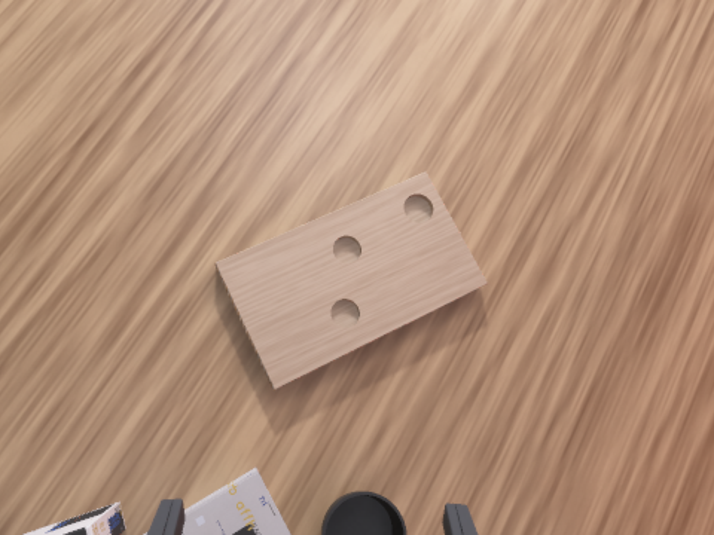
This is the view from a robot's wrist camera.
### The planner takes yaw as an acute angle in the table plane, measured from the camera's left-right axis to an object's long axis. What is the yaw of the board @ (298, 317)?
27°.

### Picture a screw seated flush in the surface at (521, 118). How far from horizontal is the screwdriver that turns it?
90°.

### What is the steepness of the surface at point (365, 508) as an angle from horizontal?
0°.

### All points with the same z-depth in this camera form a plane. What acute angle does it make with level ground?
18°.

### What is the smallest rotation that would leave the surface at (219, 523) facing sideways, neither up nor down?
90°.

